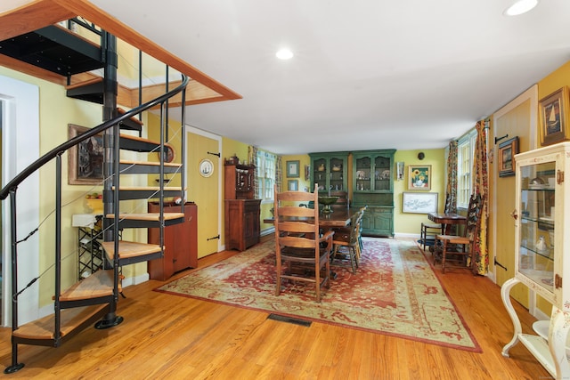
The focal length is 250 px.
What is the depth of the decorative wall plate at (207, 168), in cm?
464.8
